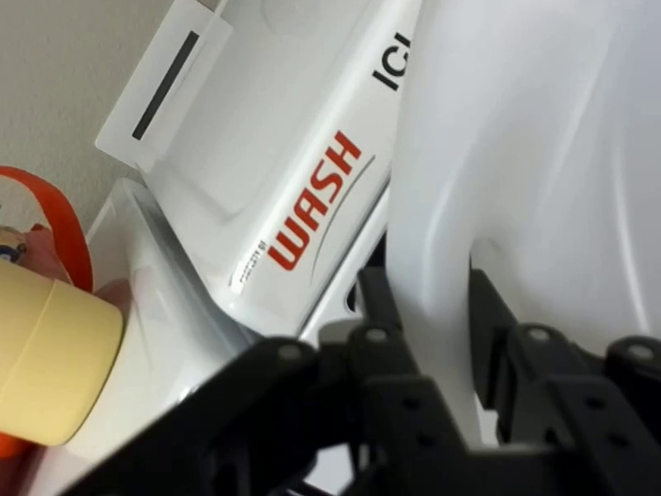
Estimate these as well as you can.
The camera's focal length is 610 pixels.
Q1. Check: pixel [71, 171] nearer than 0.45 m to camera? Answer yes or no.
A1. no

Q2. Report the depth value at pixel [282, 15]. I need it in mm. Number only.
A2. 454

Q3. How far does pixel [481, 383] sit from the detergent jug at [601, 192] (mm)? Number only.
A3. 70

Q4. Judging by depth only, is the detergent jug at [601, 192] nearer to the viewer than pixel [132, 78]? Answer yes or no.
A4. yes

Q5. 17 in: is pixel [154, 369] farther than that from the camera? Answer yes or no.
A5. no

